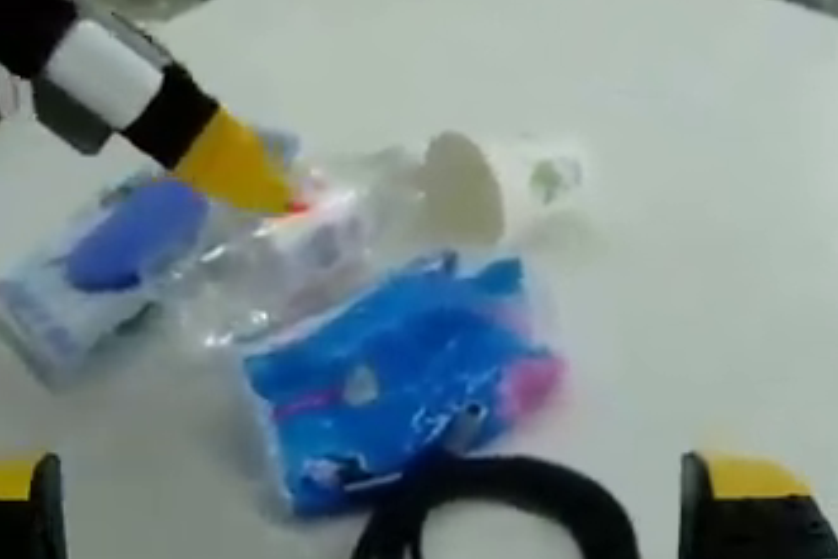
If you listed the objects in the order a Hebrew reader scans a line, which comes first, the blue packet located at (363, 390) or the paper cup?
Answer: the paper cup
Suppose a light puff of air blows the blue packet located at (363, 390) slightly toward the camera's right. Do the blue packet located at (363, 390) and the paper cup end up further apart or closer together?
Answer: closer together
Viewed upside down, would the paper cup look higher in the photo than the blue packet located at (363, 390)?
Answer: no
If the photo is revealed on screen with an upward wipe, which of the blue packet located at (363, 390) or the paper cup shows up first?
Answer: the blue packet
